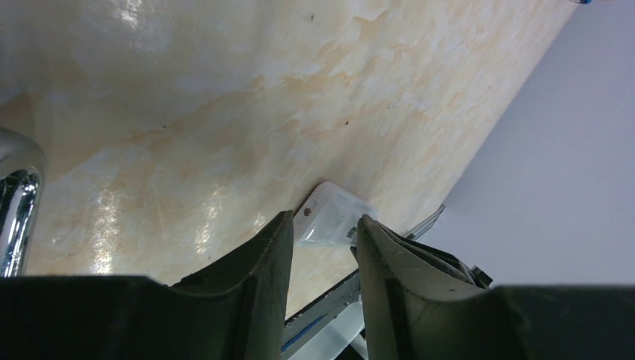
What's the distance to pixel (460, 161) from the camera position?
roughly 63 cm
What's the distance to pixel (426, 87) from the camera position?
roughly 26 cm
What's the distance to pixel (348, 87) from the camera position?
roughly 18 cm
What's the distance to pixel (208, 18) from the camera position?
roughly 10 cm
What's the distance to pixel (319, 183) from the camera position?
roughly 22 cm
What's the distance to pixel (128, 264) from the camera position?
roughly 13 cm
